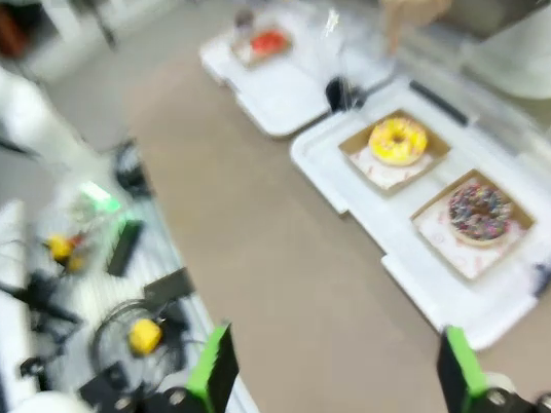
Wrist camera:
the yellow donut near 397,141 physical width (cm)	9.5
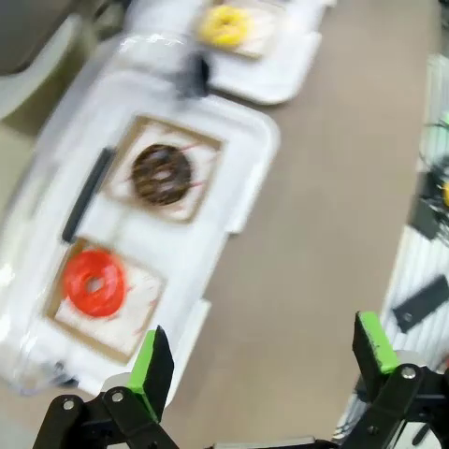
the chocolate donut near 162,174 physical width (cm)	8.4
